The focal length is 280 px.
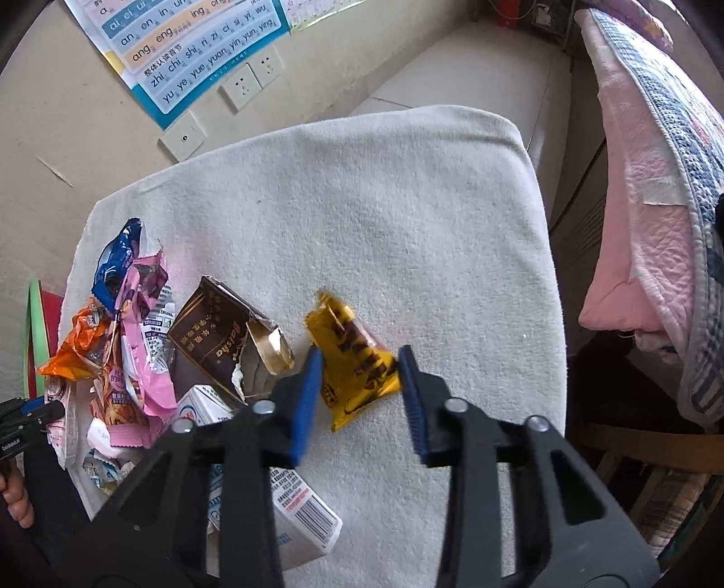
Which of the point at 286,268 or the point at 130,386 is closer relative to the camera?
the point at 130,386

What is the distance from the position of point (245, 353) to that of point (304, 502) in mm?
90

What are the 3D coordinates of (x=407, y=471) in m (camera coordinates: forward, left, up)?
(0.124, -0.026, -0.102)

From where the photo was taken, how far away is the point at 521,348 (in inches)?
5.32

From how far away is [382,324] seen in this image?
6.01 inches

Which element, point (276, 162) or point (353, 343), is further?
point (276, 162)

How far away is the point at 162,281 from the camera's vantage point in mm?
162

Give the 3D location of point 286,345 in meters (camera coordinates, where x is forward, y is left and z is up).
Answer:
(0.140, 0.038, -0.032)

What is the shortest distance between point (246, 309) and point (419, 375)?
9.4cm

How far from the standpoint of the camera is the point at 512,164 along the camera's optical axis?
0.172 metres

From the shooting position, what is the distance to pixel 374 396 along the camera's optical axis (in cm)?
11.4

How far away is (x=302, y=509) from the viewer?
106 mm

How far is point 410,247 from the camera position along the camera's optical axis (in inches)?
6.45

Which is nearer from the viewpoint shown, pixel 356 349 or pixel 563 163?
pixel 356 349

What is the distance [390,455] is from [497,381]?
0.071 m

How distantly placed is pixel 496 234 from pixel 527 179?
0.061m

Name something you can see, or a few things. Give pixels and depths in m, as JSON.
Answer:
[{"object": "brown carton", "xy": [217, 335], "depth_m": 0.149}, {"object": "yellow wrapper", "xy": [355, 362], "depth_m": 0.117}, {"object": "white towel", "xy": [385, 217], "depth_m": 0.173}]

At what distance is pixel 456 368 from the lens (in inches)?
5.45
